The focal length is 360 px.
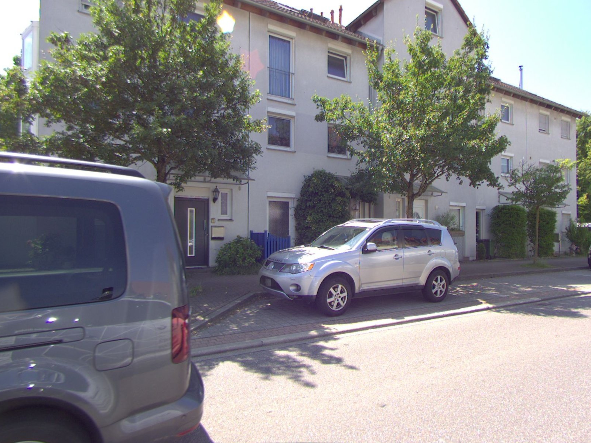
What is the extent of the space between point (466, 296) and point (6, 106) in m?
9.40

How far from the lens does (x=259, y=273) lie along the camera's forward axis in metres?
6.72

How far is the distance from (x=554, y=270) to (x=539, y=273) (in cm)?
161

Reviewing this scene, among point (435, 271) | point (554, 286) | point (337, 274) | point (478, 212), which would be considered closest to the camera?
point (337, 274)

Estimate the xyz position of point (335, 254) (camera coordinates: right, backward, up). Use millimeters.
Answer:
(717, -6378, -552)

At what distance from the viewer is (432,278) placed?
7572 millimetres

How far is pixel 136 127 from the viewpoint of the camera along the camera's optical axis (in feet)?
19.0

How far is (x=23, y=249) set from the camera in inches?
67.5

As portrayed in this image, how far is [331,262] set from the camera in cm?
624

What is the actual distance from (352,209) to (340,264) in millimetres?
7824

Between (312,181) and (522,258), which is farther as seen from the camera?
(522,258)

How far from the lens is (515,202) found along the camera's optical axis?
17.0 m

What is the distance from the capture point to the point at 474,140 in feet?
28.3

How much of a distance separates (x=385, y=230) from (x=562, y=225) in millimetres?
19503

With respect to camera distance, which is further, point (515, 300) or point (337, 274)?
point (515, 300)

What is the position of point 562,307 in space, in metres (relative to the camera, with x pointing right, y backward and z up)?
(5.40, -7.18, -1.67)

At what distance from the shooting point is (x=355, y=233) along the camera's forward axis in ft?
27.6

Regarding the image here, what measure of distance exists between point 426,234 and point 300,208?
17.5 ft

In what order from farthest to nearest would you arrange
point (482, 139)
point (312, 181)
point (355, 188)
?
point (355, 188), point (312, 181), point (482, 139)

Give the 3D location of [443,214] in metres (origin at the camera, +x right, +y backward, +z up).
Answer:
(6.19, -15.03, 0.28)

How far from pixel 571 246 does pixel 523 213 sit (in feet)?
20.8

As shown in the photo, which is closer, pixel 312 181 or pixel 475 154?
pixel 475 154

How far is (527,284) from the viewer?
9552 mm
